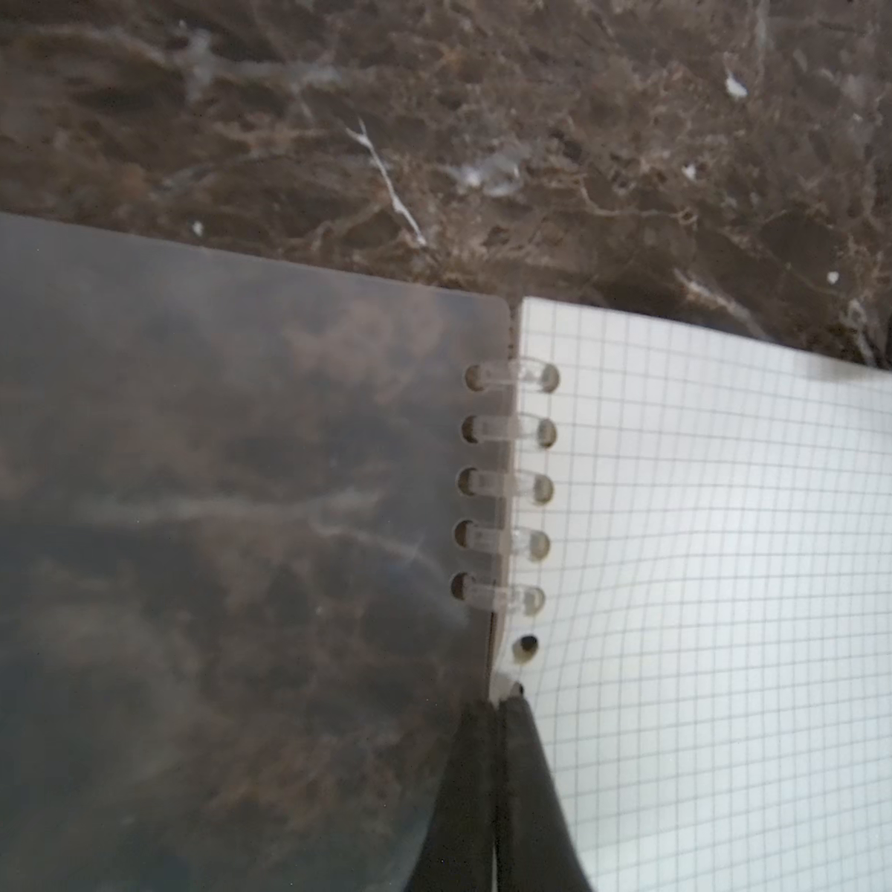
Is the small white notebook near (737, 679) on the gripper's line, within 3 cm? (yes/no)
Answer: no
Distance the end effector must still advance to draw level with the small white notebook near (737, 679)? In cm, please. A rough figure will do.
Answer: 2 cm
